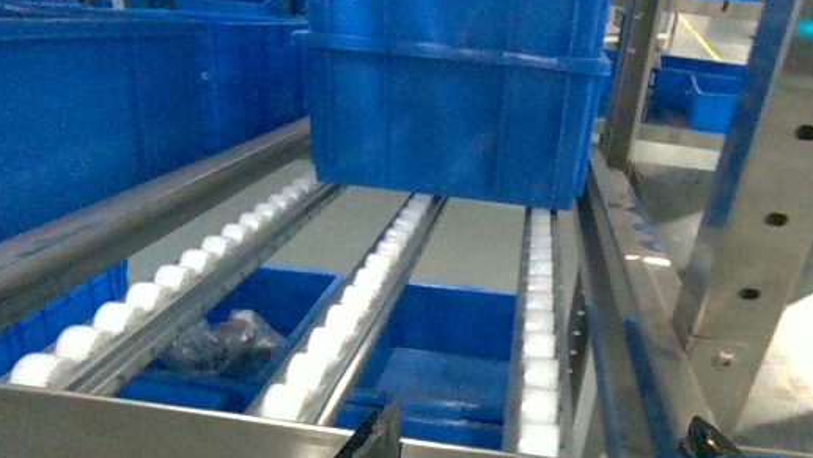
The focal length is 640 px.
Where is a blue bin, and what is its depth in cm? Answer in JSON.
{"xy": [456, 40], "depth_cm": 66.8}
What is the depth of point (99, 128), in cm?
58.3
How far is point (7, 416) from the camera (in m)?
0.308
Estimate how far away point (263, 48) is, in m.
0.868
